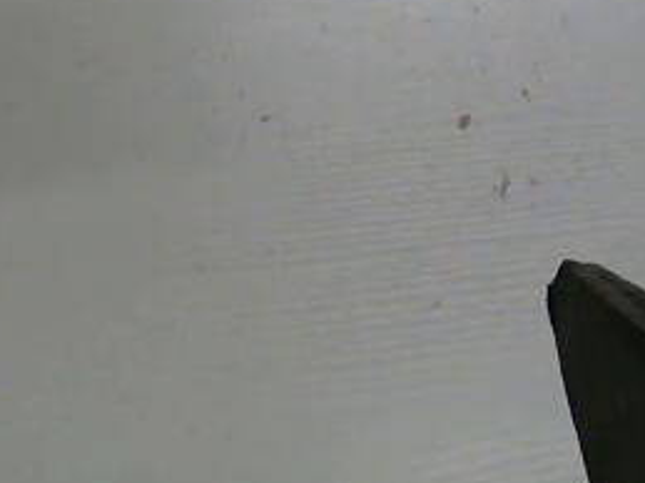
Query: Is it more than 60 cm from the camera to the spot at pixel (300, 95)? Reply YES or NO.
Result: NO
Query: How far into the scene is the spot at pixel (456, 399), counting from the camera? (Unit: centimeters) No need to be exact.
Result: approximately 35 cm
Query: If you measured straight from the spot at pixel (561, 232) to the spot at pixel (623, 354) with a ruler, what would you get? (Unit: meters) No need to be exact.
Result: approximately 0.23 m
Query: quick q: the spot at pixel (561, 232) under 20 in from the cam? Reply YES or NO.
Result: YES
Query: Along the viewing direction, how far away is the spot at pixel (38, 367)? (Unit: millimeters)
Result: approximately 326 mm
